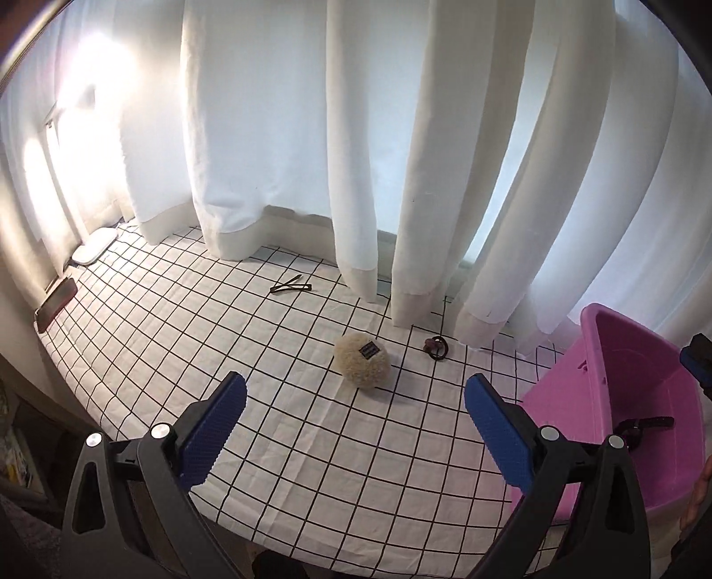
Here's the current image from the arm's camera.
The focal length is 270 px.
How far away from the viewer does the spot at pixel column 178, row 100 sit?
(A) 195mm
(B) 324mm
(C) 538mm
B

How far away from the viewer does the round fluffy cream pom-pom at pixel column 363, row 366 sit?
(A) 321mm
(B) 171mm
A

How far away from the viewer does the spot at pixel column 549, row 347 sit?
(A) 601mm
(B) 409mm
B

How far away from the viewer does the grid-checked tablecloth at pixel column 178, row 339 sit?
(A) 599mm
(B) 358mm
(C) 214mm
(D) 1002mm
B

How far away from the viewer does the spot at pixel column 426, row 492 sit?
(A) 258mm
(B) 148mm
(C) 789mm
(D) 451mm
A

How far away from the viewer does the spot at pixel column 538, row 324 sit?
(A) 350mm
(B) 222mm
A

